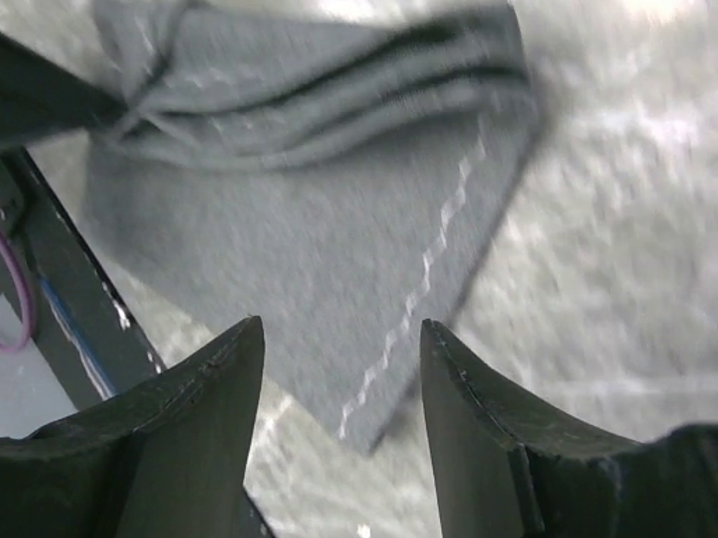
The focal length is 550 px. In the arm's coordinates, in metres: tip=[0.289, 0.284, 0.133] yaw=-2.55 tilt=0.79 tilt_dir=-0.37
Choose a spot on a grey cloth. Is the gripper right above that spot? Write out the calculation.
Grey cloth: pixel (309, 176)
Going straight down, the gripper lands at: (481, 248)
Error right in the picture ~ -0.093 m
Error up in the picture ~ 0.028 m
Picture right, in the arm's axes = (cos(yaw), sin(yaw)) = (cos(-2.55), sin(-2.55)) = (-0.830, -0.558)
Picture up, in the arm's axes = (-sin(yaw), cos(yaw)) = (0.558, -0.830)
Move = error right * picture right + error up * picture up = -0.093 * (-0.830, -0.558) + 0.028 * (0.558, -0.830) = (0.093, 0.029) m
Target = tip + move = (0.289, 0.284) + (0.093, 0.029) = (0.382, 0.313) m
Distance to move = sqrt(0.093**2 + 0.029**2) = 0.097 m
Lined up (within 0.02 m)? 0.097 >= 0.02, so no
